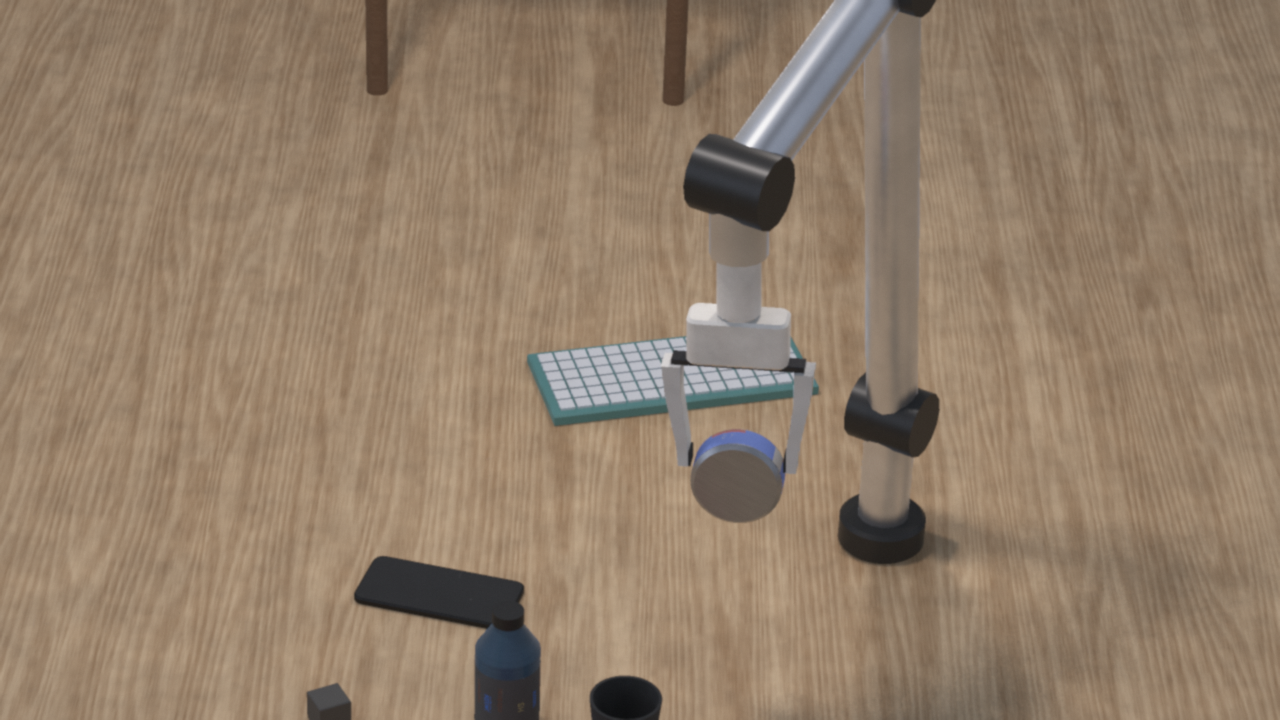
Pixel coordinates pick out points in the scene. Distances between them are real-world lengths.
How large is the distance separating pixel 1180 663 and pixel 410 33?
1.557m

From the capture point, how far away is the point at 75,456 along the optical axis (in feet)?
11.292

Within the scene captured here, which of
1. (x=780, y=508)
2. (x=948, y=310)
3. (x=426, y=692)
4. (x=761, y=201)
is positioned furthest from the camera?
(x=948, y=310)

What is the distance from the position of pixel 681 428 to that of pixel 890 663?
1.304ft

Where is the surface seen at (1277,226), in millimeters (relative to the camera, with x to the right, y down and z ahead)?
(775, -162, 3937)

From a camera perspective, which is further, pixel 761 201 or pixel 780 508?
pixel 780 508

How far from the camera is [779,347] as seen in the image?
2.881 meters

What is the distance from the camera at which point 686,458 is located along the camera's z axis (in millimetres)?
2963

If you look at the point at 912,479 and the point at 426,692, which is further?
the point at 912,479

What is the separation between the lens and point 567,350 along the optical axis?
11.888 ft

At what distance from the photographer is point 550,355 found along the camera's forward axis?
142.04 inches

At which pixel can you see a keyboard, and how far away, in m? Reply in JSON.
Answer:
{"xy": [639, 381], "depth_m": 3.569}

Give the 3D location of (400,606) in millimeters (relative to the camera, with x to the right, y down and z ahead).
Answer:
(-239, 246, 3228)

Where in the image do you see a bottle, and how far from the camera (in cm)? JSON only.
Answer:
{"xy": [507, 668], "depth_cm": 300.1}

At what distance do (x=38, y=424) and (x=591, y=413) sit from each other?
597 mm

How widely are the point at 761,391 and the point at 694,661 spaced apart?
1.552 ft

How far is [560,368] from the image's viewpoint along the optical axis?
3590 mm

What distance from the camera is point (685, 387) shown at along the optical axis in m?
3.562

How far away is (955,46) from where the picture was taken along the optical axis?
14.145ft
